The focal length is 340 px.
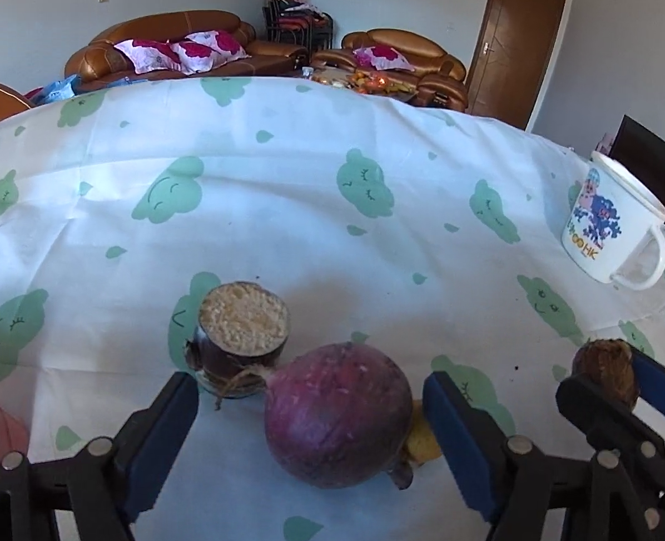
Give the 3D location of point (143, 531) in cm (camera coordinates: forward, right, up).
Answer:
(7.9, -6.5, -9.2)

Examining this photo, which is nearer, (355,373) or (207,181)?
(355,373)

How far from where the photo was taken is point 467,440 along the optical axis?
0.250 ft

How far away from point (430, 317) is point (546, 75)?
4367mm

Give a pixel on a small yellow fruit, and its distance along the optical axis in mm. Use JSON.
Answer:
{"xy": [422, 443], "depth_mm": 110}

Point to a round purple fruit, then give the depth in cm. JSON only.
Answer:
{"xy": [339, 415], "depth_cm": 8.8}

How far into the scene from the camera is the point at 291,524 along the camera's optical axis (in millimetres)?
95

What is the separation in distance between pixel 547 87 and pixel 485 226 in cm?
422.8

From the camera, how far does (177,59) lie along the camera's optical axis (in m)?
1.81

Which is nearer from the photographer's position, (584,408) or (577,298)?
(584,408)

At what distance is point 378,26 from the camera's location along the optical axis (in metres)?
3.21

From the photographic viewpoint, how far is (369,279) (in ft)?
0.62

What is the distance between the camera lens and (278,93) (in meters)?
0.25

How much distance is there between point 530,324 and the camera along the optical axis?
0.19m

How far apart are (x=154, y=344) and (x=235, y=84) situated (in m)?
0.22

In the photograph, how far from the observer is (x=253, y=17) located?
303.9 centimetres

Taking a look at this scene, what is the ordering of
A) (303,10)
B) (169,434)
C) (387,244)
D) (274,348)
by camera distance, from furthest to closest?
(303,10) → (387,244) → (274,348) → (169,434)

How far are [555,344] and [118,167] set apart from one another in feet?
1.08

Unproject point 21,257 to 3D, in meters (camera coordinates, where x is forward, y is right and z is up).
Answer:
(0.150, -0.199, 0.011)
